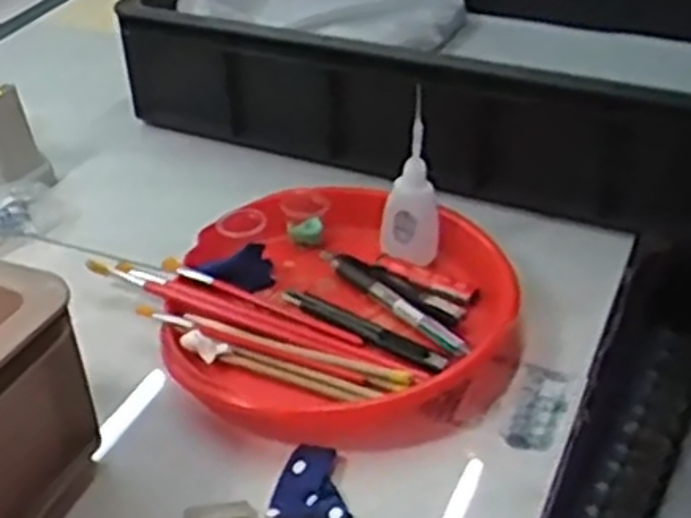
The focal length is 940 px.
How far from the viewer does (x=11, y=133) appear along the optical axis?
0.787 m

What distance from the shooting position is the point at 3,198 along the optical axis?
2.507 ft

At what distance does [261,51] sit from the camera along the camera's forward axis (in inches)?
31.18

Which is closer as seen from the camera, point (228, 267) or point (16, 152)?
point (228, 267)

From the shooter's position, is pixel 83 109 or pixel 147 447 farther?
pixel 83 109

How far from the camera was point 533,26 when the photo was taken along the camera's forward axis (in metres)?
1.053

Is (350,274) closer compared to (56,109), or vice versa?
(350,274)

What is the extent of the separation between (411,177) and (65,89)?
49.7 cm

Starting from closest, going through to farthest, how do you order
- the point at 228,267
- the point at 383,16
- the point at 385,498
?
the point at 385,498 < the point at 228,267 < the point at 383,16

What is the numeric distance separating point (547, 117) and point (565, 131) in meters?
0.024

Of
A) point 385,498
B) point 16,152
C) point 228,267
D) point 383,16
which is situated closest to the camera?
point 385,498

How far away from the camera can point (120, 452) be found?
576 mm

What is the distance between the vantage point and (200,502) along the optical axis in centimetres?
53.9

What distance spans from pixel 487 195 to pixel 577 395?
0.238 meters

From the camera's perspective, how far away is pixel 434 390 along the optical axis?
1.970 ft

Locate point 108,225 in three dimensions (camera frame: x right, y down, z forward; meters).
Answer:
(-0.199, -0.029, 0.783)

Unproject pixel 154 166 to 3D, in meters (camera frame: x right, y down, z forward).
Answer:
(-0.174, -0.084, 0.851)

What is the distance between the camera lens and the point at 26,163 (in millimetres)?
793

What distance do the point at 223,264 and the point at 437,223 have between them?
0.162 metres

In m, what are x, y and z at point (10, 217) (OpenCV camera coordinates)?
(-0.274, -0.034, 0.760)

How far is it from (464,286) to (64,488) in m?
0.305

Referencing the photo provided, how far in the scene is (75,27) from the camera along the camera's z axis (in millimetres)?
1070

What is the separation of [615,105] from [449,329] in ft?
0.693
